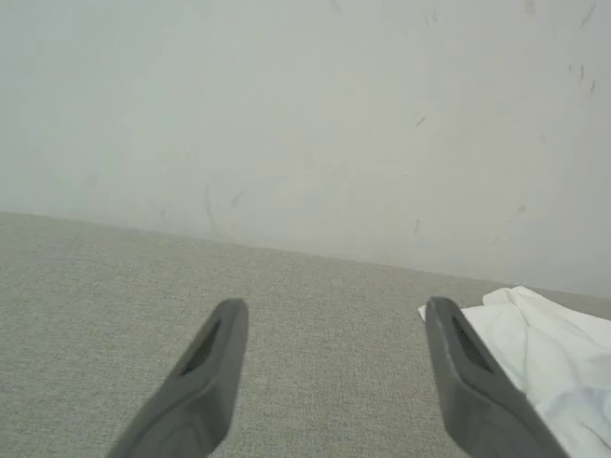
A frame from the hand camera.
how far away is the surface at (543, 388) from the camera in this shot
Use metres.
I'd say 0.264 metres.

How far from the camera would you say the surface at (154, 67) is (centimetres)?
Approximately 52.3 centimetres.

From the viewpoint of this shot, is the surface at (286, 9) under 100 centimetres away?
Yes.

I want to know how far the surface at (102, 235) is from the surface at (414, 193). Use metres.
Looks like 0.344 metres.

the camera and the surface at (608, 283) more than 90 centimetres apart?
No.

